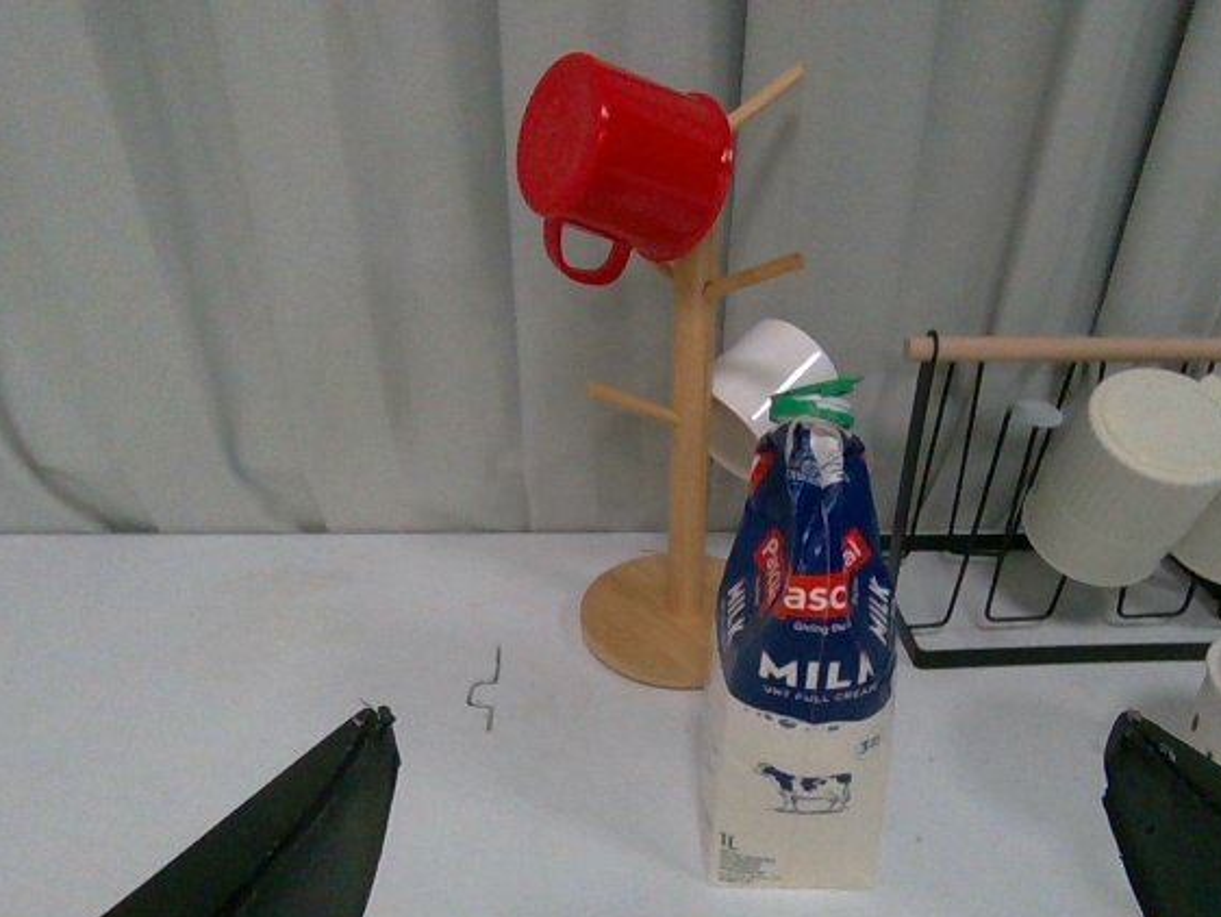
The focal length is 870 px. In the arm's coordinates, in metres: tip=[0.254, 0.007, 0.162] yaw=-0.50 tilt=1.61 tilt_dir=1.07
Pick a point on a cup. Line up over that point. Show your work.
Cup: pixel (624, 157)
Going straight down, the gripper lands: below the image
Offset right in the image ≈ -0.023 m
Offset up in the image ≈ 0.287 m
Image right, in the arm's axes = (cos(yaw), sin(yaw)) = (cos(-0.50), sin(-0.50)) = (0.878, -0.479)
Image up, in the arm's axes = (-sin(yaw), cos(yaw)) = (0.479, 0.878)
Move = offset right · image right + offset up · image up = -0.023 · (0.878, -0.479) + 0.287 · (0.479, 0.878) = (0.117, 0.263) m
Target = tip + move = (0.254, 0.007) + (0.117, 0.263) = (0.371, 0.270) m
Length of the move = √(0.117² + 0.263²) = 0.288 m
Lined up before the move (within 0.02 m)? 0.288 ≥ 0.02, so no
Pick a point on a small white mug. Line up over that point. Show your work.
Small white mug: pixel (1130, 472)
Going straight down, the gripper lands: below the image
Offset right in the image ≈ 0.223 m
Offset up in the image ≈ 0.299 m
Image right, in the arm's axes = (cos(yaw), sin(yaw)) = (cos(-0.50), sin(-0.50)) = (0.878, -0.479)
Image up, in the arm's axes = (-sin(yaw), cos(yaw)) = (0.479, 0.878)
Move = offset right · image right + offset up · image up = 0.223 · (0.878, -0.479) + 0.299 · (0.479, 0.878) = (0.339, 0.156) m
Target = tip + move = (0.254, 0.007) + (0.339, 0.156) = (0.593, 0.163) m
Length of the move = √(0.339² + 0.156²) = 0.373 m
Lined up before the move (within 0.02 m)? 0.373 ≥ 0.02, so no
